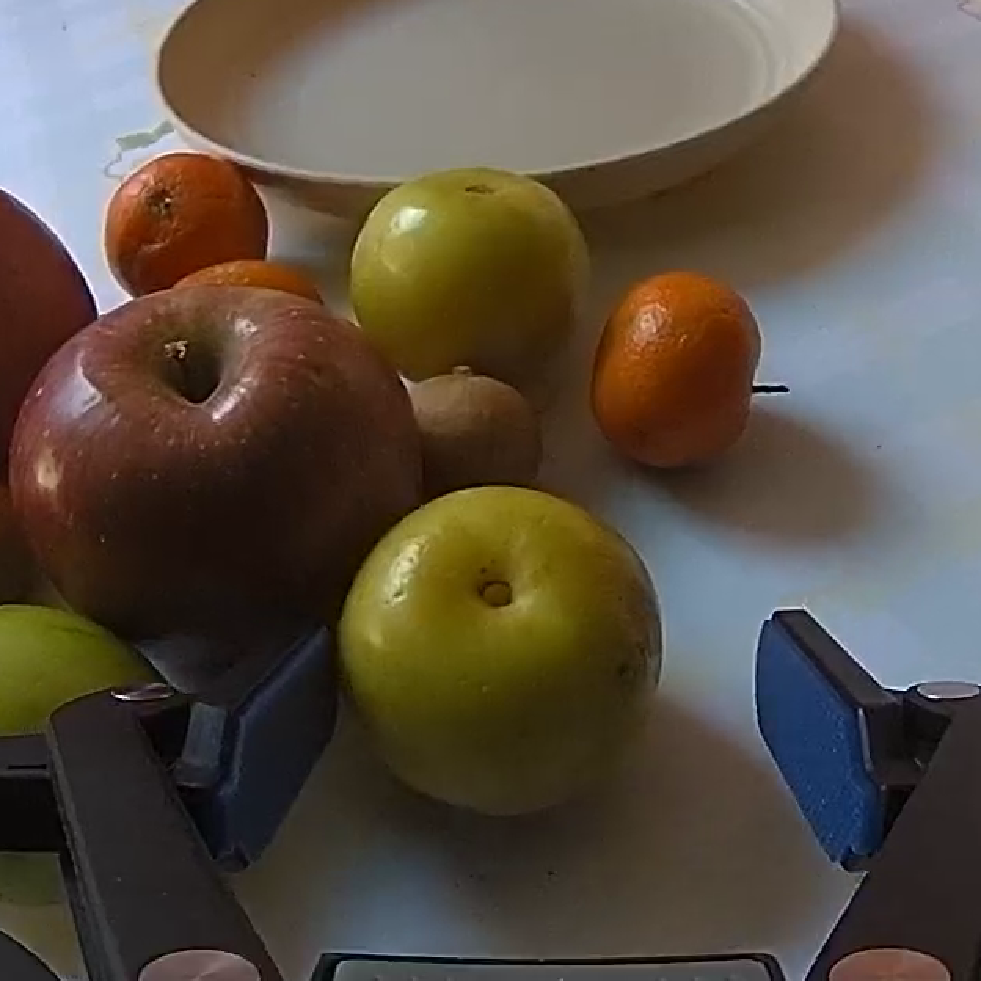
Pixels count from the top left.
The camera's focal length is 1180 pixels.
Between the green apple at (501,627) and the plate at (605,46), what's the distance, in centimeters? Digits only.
25.3
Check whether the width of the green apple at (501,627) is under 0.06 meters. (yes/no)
yes
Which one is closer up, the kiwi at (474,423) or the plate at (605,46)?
kiwi
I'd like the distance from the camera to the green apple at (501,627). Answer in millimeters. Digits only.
123
